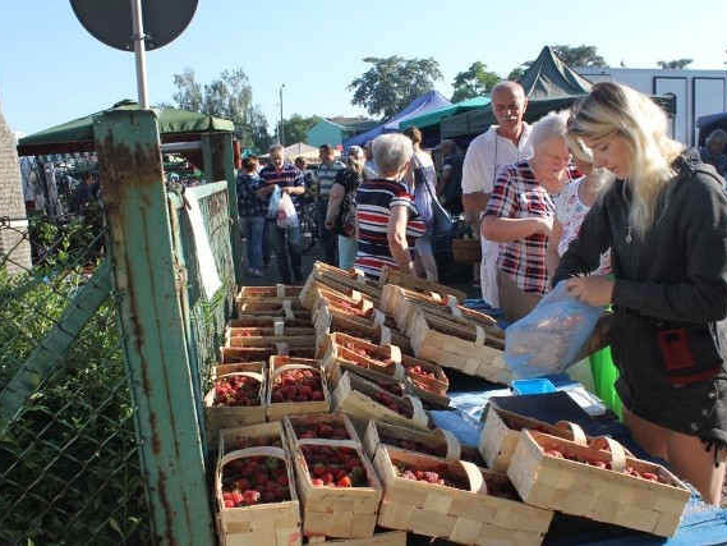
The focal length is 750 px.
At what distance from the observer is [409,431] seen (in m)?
2.25

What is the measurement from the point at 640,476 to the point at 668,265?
58cm

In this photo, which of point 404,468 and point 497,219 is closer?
point 404,468

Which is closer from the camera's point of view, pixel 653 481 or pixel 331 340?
pixel 653 481

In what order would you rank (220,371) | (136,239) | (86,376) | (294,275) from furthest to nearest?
(294,275) > (220,371) > (86,376) > (136,239)

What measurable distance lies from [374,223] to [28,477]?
2.59m

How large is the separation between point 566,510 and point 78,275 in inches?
67.6

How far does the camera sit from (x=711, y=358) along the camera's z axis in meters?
2.11

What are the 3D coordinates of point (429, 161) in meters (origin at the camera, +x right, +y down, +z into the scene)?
(0.68, -1.14, 7.64)

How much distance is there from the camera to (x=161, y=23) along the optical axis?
10.3 feet

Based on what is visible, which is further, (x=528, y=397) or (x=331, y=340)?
(x=331, y=340)

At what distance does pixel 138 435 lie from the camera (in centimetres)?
194

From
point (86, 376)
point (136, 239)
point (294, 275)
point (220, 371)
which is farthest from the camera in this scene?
point (294, 275)

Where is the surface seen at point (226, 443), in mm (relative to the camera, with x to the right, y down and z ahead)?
(-424, 528, 2327)

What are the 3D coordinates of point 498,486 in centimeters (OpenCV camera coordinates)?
(37, 59, 206)

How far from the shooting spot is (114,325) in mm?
2444

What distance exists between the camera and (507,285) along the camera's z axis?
415 centimetres

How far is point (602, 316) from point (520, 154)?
2685mm

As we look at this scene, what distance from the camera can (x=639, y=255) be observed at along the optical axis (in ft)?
7.10

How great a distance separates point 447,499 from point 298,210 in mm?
9671

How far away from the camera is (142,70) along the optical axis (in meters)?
2.58

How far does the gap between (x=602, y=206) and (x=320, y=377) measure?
1.15 m

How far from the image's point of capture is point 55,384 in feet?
7.49
